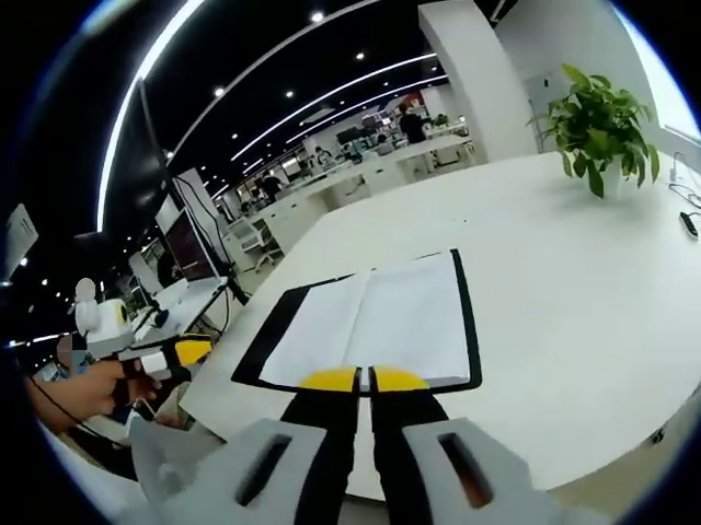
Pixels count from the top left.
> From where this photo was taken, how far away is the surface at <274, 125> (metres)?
4.520 m
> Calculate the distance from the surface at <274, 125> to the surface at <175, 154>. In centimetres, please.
255.7 cm
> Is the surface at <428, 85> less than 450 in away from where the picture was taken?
yes
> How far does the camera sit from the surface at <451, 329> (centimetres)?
30.1 cm
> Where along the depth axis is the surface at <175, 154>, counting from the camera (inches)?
109.9 in
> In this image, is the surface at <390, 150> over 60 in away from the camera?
yes
